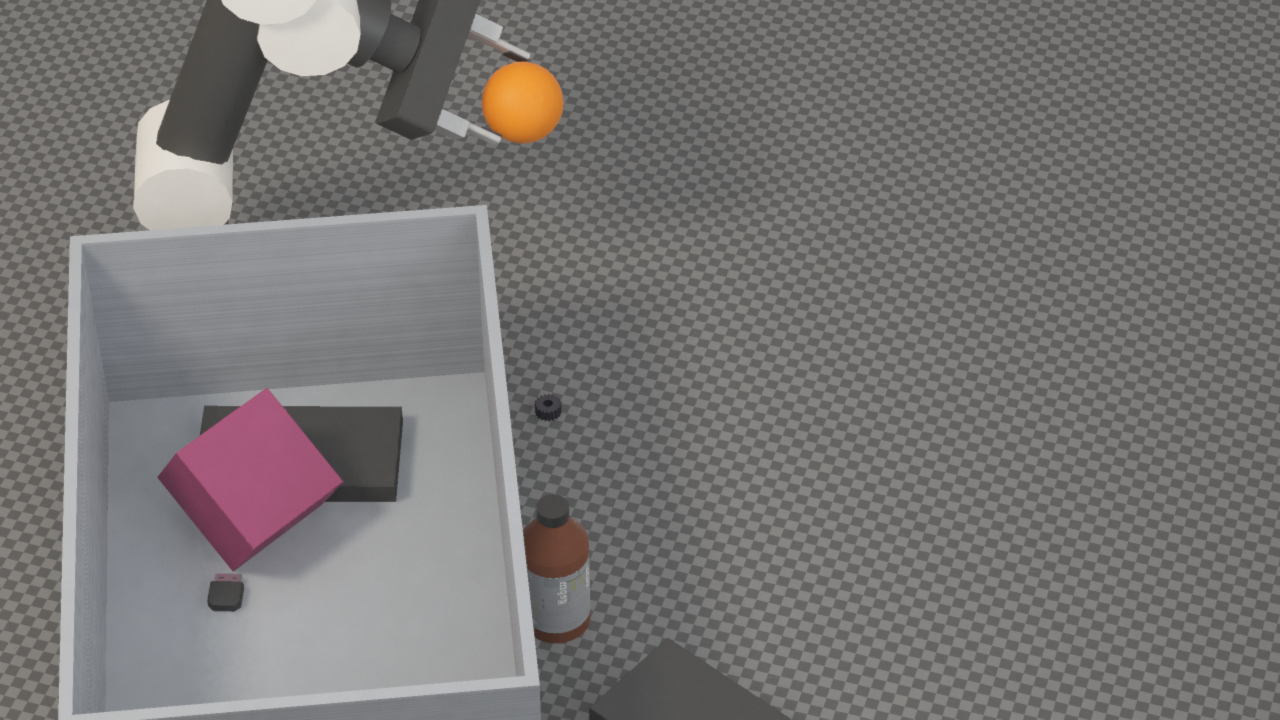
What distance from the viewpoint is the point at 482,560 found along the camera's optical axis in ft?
10.211

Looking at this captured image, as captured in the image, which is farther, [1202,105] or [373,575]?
[1202,105]

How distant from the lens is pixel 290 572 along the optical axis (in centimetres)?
310.3

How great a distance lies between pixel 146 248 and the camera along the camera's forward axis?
3124 millimetres

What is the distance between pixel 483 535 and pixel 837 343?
1.444 ft

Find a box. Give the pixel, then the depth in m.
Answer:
(249, 479), 3.061 m

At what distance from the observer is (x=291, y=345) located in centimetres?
323.6

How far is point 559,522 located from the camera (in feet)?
9.681

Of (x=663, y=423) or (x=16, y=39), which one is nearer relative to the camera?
(x=663, y=423)

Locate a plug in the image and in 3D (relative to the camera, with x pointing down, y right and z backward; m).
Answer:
[226,592], at (0.219, -0.390, -3.068)

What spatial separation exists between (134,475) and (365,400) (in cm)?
24.3

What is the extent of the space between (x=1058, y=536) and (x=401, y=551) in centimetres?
63.2

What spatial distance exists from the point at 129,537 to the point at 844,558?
27.08 inches

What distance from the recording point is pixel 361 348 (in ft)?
10.660

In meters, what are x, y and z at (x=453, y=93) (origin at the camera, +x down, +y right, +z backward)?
(-0.295, -0.206, -3.602)

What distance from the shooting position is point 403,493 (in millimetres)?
3174

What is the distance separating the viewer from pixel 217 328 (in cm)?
320.9

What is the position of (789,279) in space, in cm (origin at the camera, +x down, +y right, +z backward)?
(-8.4, 15.6, -338.9)

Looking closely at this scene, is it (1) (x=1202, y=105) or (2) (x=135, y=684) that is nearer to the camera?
(2) (x=135, y=684)
